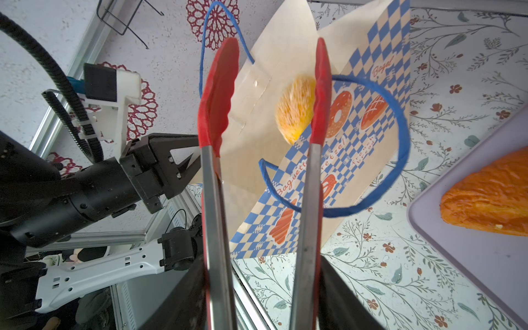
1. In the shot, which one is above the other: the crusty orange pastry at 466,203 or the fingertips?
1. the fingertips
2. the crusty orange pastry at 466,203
2
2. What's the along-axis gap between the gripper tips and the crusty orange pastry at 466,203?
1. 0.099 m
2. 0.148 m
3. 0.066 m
2
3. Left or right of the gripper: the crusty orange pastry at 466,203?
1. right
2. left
1
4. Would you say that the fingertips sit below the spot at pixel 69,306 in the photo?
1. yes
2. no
2
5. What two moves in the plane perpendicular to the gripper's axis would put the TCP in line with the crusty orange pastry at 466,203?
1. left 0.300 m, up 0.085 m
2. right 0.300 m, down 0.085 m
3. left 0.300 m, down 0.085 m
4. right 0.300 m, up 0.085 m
2
